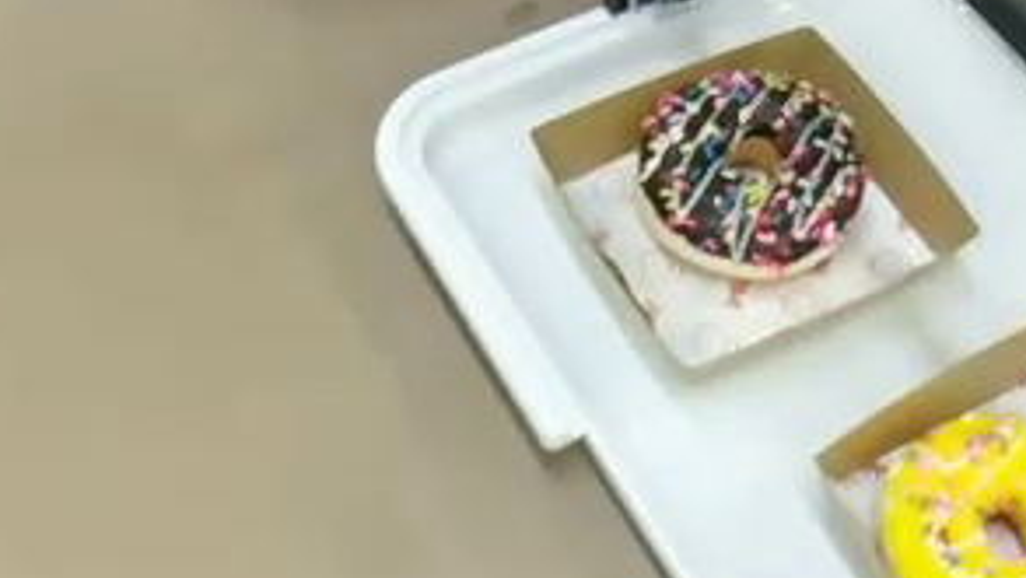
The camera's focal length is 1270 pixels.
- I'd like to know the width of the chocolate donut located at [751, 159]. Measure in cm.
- 9.2 centimeters
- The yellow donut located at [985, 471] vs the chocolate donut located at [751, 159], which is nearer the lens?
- the yellow donut
